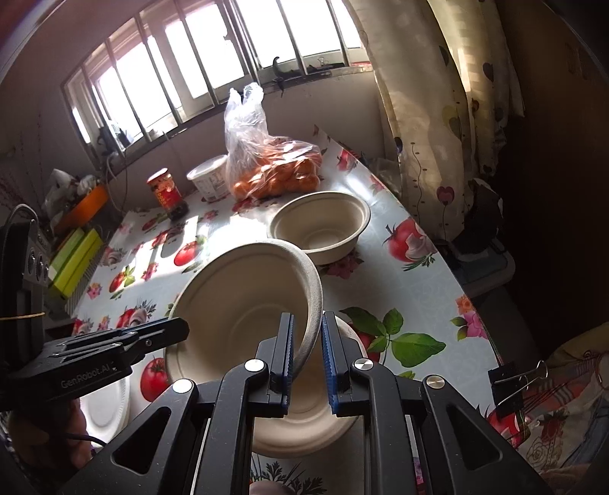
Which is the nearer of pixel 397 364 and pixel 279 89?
pixel 397 364

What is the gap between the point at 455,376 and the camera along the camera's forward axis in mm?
158

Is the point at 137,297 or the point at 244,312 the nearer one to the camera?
the point at 244,312

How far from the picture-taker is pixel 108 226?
0.689m

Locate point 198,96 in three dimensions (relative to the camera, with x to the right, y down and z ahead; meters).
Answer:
(-0.361, -0.556, 0.598)

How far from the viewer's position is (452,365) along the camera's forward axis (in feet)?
0.543

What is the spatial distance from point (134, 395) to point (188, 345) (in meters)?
0.204

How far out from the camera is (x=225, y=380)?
70 mm

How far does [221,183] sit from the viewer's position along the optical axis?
0.537m

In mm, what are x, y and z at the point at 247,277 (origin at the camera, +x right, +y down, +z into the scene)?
(-45, 15, 183)

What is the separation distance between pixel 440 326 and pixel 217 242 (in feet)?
1.250

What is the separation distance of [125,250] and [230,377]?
0.708 m

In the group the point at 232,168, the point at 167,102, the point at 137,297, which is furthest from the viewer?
the point at 167,102

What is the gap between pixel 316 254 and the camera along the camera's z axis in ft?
0.815

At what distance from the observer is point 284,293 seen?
0.174m

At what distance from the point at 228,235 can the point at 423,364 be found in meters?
0.375

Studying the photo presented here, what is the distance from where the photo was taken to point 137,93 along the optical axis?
1.626 ft
